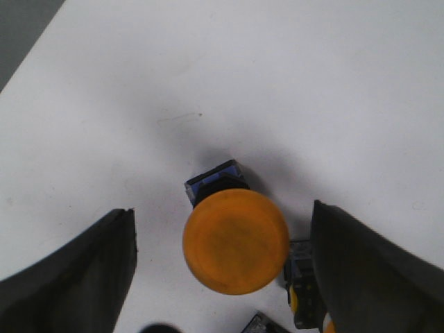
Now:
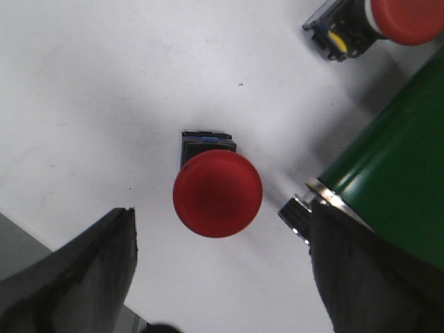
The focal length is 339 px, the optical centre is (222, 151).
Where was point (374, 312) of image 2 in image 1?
on the gripper
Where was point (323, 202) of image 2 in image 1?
out of view
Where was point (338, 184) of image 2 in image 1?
out of view
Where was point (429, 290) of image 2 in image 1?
on the gripper
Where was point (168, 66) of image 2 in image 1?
out of view
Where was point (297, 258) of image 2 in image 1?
out of view
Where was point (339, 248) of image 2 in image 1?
on the gripper
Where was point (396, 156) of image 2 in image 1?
out of view
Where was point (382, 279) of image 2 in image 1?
on the gripper
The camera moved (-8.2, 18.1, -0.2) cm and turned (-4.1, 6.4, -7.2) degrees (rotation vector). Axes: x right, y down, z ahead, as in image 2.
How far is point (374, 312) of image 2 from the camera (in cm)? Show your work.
Match in image 1: it moves with the camera, so can't triangulate
Estimated depth ≈ 7.9 cm
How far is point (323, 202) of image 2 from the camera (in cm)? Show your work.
Match in image 1: out of view, so can't triangulate
Estimated depth ≈ 16.0 cm
